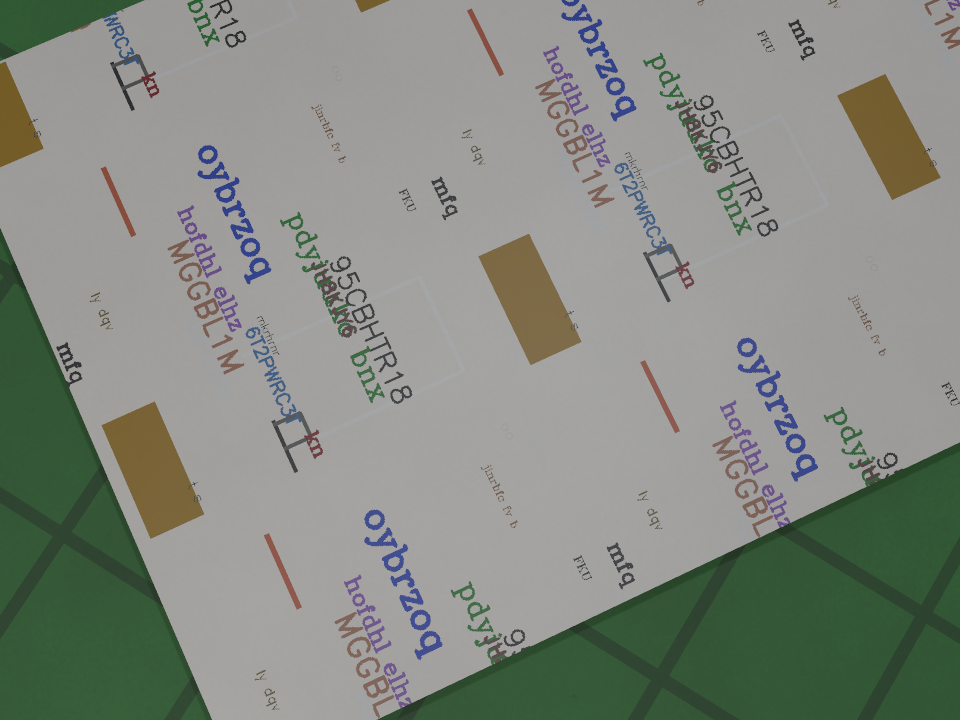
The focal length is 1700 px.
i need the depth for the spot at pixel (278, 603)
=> 346 mm
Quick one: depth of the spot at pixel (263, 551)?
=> 348 mm
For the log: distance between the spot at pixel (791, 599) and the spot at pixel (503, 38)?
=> 135 mm
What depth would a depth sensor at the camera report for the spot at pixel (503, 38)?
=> 370 mm
